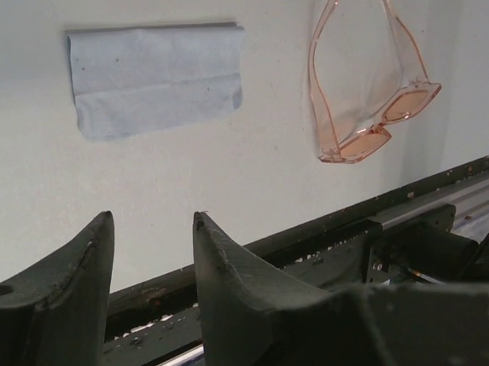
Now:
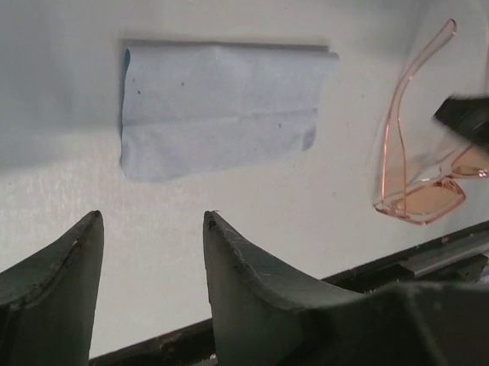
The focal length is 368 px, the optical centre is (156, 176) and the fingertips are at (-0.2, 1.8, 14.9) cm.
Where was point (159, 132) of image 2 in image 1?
[105, 99]
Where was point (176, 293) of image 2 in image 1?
[148, 241]
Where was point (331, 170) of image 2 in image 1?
[266, 125]
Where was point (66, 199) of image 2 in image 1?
[39, 157]
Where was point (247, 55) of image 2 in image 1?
[165, 34]
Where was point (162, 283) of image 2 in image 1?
[134, 233]
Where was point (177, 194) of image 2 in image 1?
[131, 151]
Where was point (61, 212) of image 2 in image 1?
[37, 169]
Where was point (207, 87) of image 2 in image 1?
[138, 61]
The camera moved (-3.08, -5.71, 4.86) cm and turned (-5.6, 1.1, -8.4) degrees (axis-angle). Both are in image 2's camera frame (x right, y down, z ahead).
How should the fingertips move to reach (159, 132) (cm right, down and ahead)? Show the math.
In image 1: (105, 99)
Lens distortion: small
With the camera's turn undone = (105, 99) rotated by (5.6, -1.1, 8.4) degrees = (111, 53)
Disparity in y = 53 - 132 = -79 px
Pixels from centre = 53 - 176 = -123 px
Depth = (focal length × move down - pixels from centre × move ahead) / disparity = (368 × (-5.71) - (-123) × 4.86) / (-79) = (-2101.28 - (-597.78)) / (-79) = -1503.5 / (-79) = 19.0 cm
Right of the camera = (x - centre x) × depth / focal length = (159 - 156) × 19.0 / 368 = 0.2 cm
Down from the camera = (y - centre y) × depth / focal length = (132 - 176) × 19.0 / 368 = -2.3 cm
Offset = (right, down, depth) - fingertips = (0.2, -2.3, 19.0) - (-0.2, 1.8, 14.9) = (0.4, -4.1, 4.1) cm
Between the fingers? no
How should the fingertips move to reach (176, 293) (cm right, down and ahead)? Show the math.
In image 1: (148, 241)
Lens distortion: small
With the camera's turn undone = (148, 241) rotated by (5.6, -1.1, 8.4) degrees = (134, 202)
Disparity in y = 202 - 293 = -91 px
Pixels from centre = 202 - 176 = 26 px
Depth = (focal length × move down - pixels from centre × move ahead) / disparity = (368 × (-5.71) - 26 × 4.86) / (-91) = (-2101.28 - 126.36) / (-91) = -2227.64 / (-91) = 24.5 cm
Right of the camera = (x - centre x) × depth / focal length = (176 - 156) × 24.5 / 368 = 1.3 cm
Down from the camera = (y - centre y) × depth / focal length = (293 - 176) × 24.5 / 368 = 7.8 cm
Offset = (right, down, depth) - fingertips = (1.3, 7.8, 24.5) - (-0.2, 1.8, 14.9) = (1.5, 6.0, 9.6) cm
Between the fingers? no
